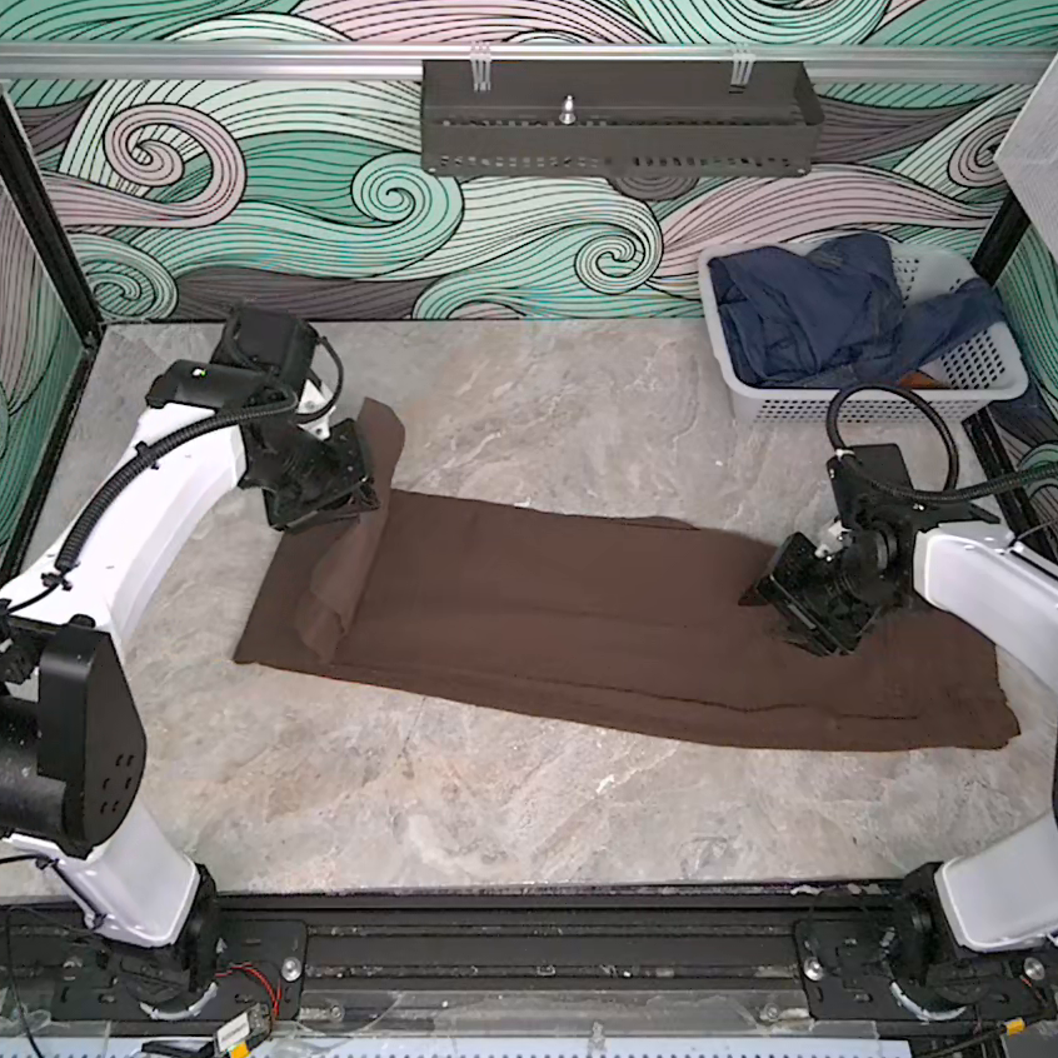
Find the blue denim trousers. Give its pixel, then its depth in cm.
(827, 310), 114.9 cm
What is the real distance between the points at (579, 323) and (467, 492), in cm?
32.3
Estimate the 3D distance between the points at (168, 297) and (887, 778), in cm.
104.3
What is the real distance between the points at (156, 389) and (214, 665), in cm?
42.0
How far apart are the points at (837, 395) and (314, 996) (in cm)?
68.8
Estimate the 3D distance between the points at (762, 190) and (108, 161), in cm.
80.7
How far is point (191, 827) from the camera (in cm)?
82.8
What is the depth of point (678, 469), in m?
1.10
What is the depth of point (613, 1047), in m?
0.71
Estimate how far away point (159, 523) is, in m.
0.53
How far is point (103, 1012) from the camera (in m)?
0.72
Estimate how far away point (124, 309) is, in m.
1.27
